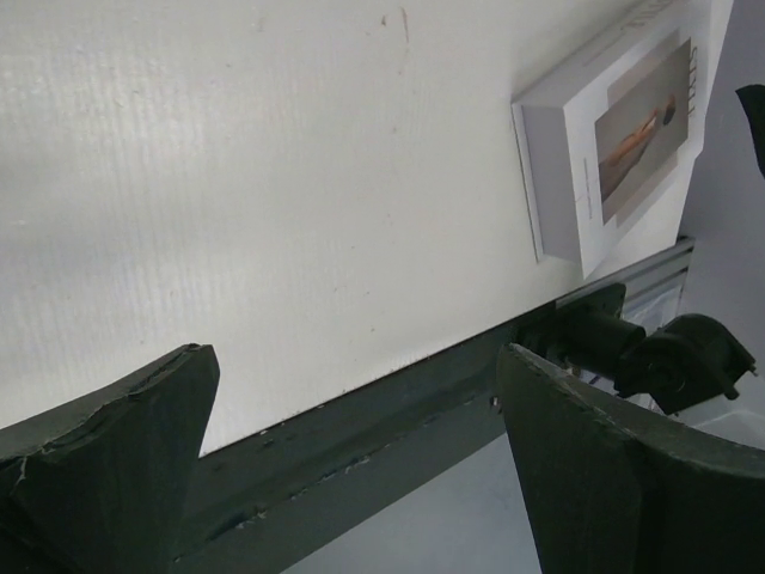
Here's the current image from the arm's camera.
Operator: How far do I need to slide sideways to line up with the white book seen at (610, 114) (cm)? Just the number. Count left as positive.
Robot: -19.1
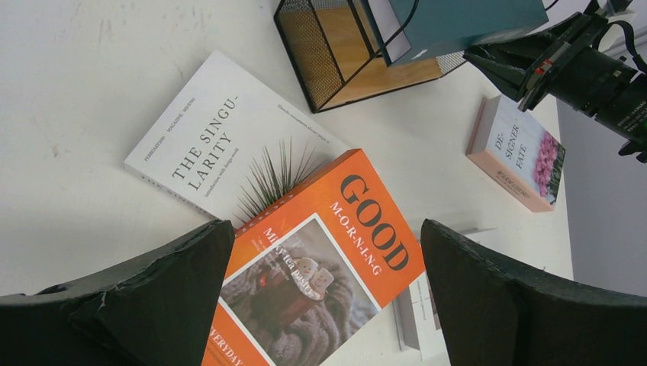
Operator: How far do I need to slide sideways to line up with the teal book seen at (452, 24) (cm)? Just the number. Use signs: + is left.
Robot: -13.3
